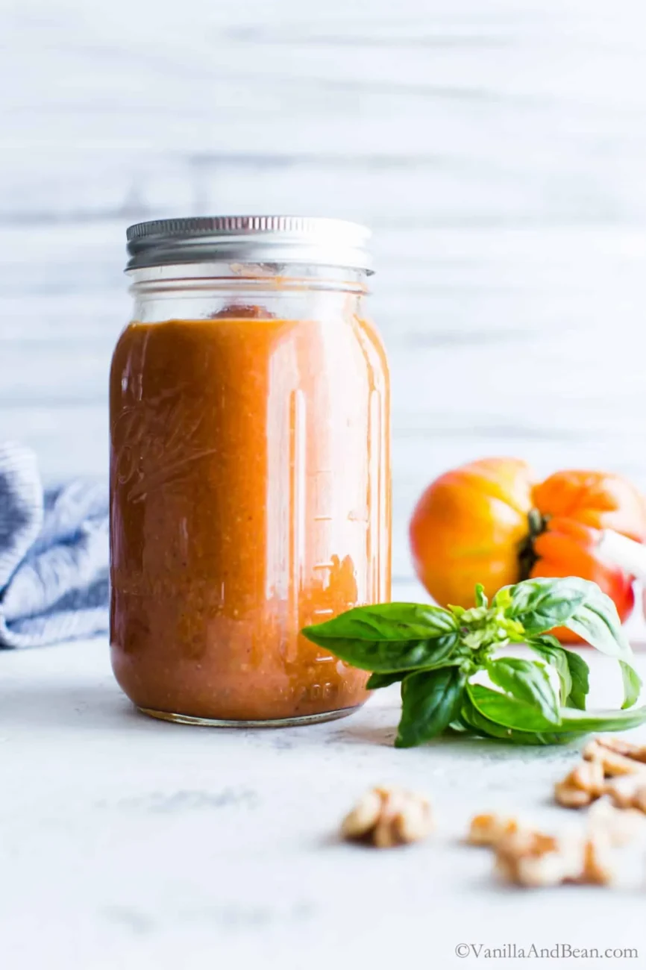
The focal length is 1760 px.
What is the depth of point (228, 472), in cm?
61.7
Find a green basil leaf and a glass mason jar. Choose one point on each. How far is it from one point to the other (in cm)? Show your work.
Green basil leaf: at (389, 636), depth ~ 59.8 cm
Glass mason jar: at (245, 468), depth ~ 61.7 cm
Difference in the image plane ~ 7.6 cm
Depth difference = 61.7 - 59.8 = 1.9 cm
Straight-line distance = sqrt(difference in the image plane**2 + depth difference**2) = sqrt(7.6**2 + 1.9**2) = 7.8 cm
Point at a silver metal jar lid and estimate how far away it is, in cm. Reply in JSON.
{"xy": [248, 241], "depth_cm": 61.6}
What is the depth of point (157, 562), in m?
0.63
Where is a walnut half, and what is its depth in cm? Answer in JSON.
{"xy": [553, 859], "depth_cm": 48.8}
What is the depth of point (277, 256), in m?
0.62
